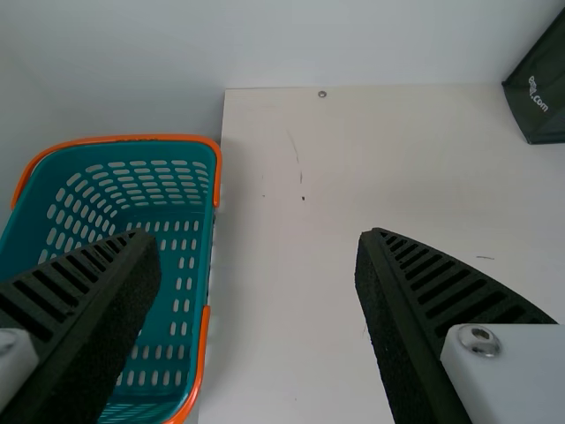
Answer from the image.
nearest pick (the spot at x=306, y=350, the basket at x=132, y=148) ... The spot at x=306, y=350.
